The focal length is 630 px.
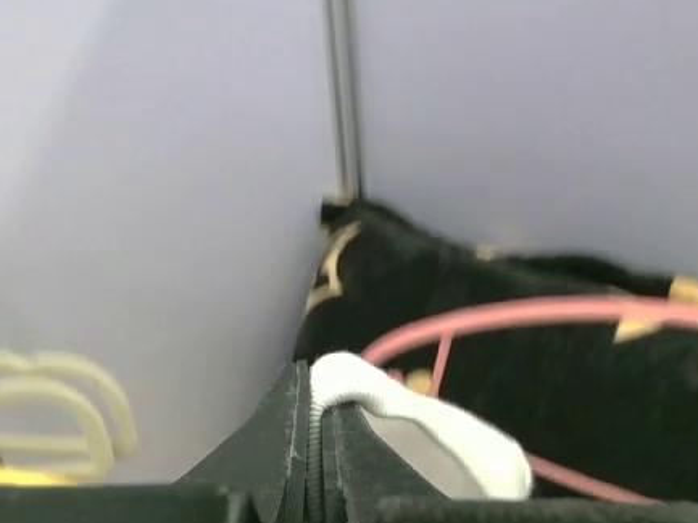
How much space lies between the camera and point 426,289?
2.225 ft

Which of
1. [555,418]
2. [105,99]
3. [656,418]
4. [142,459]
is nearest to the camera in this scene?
[656,418]

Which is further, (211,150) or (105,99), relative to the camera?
(211,150)

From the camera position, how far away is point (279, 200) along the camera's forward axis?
83.6cm

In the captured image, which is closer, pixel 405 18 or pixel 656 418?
pixel 656 418

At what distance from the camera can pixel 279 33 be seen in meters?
0.772

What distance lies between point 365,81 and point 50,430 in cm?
56.9

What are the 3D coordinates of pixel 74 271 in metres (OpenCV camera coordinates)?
(-0.285, 0.011, 0.642)

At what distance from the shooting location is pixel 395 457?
0.298ft

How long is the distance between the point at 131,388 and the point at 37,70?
35.9 cm

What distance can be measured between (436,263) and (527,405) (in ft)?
0.670

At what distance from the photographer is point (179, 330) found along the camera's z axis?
760 millimetres

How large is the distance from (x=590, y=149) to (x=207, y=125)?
0.420 meters

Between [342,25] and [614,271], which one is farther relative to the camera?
[342,25]

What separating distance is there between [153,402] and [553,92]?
1.894 feet

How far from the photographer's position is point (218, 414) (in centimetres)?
84.0

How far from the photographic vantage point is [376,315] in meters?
0.693

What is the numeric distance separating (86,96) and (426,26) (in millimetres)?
387

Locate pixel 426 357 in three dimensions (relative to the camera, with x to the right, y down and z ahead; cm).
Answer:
(7.7, 9.7, 63.2)

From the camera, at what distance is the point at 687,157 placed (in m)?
0.623

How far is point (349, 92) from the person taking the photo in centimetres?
84.8

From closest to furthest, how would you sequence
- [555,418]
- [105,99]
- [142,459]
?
[555,418] → [105,99] → [142,459]

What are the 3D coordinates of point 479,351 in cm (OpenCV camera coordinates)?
(12.4, 8.6, 60.5)
